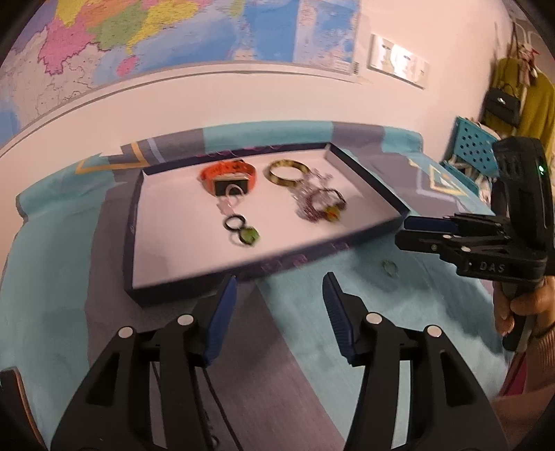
Could you estimate how far the shallow dark-blue tray near column 194, row 288 is from the camera, in centimetres? Number only. 15.0
Less than 41 cm from the camera: is that where the spot at column 161, row 262 is? True or false? true
Of the spot at column 309, row 403 and the spot at column 181, row 61, is the latter farther from the camera? True or false? true
Say how far the spot at column 181, row 61 is from the spot at column 401, row 314. Use centimetres. Number only. 42.4
